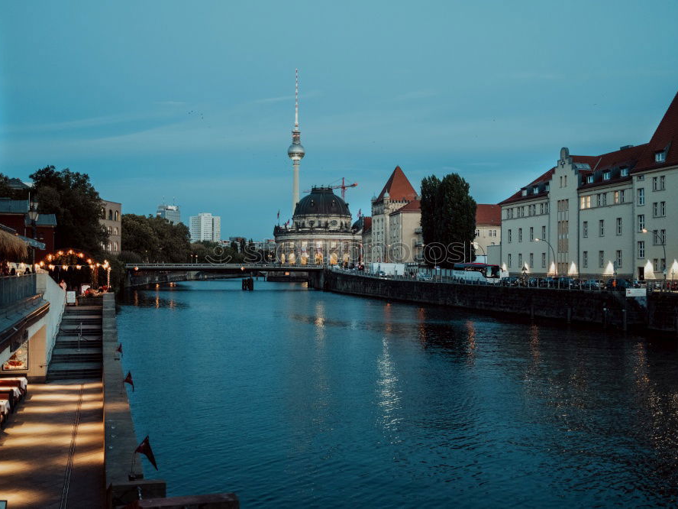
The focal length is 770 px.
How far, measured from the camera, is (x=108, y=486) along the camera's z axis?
1546 cm

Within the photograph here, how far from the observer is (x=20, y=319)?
22.4m

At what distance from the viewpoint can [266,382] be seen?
38545 millimetres

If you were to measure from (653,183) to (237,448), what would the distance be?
60.3 m

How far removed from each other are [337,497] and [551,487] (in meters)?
6.20

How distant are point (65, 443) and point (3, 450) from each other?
5.53 ft

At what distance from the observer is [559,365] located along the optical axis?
4337 centimetres

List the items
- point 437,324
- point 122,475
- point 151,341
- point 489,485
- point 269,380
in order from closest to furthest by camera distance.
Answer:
1. point 122,475
2. point 489,485
3. point 269,380
4. point 151,341
5. point 437,324

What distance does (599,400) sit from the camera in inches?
1315

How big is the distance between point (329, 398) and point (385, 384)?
457cm

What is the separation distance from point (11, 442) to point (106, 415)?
3.32 metres

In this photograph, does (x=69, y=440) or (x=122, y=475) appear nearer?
(x=122, y=475)

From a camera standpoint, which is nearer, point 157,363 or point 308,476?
point 308,476

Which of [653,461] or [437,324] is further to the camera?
[437,324]

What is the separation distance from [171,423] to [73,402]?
3.67 metres

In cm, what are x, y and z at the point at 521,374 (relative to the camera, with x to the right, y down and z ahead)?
(957, 632, 4058)

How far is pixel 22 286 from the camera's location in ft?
87.3

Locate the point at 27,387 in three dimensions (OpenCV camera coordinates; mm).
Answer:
(-12522, 5319, 30907)

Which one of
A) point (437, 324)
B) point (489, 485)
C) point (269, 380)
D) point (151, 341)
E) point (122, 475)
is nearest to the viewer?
point (122, 475)

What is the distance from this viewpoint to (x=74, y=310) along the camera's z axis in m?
54.8

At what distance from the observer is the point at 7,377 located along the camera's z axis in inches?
1214

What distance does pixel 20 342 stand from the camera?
2239 centimetres

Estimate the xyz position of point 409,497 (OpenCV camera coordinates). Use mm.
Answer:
(1941, 6664, 21213)
